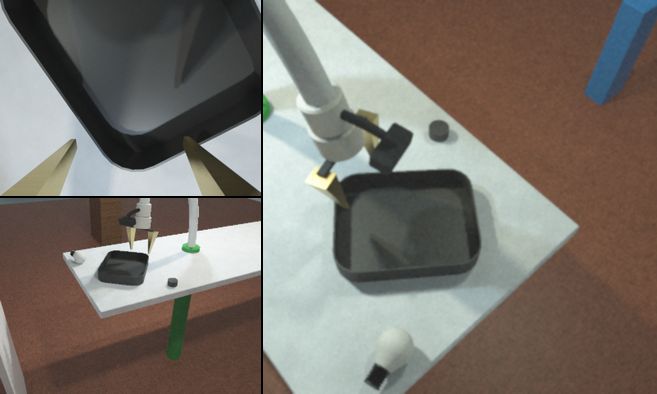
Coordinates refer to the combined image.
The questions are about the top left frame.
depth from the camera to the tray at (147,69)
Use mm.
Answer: 185 mm
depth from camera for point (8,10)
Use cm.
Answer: 15.2 cm
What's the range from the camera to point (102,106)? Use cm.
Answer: 19.8 cm
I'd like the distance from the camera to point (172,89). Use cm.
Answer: 18.7 cm
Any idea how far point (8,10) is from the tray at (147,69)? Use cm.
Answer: 14.4 cm
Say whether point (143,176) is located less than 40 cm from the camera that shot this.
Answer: Yes
